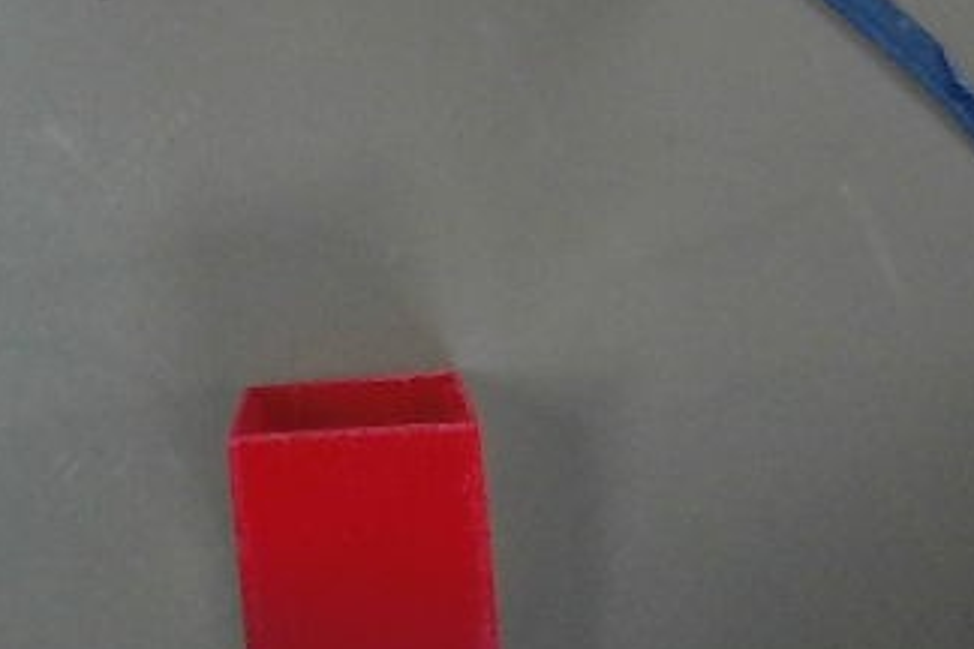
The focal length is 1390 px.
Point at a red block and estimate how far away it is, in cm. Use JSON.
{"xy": [362, 524], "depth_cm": 16.8}
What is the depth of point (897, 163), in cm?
19.5
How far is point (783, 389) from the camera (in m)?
0.197
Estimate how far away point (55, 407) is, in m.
0.200
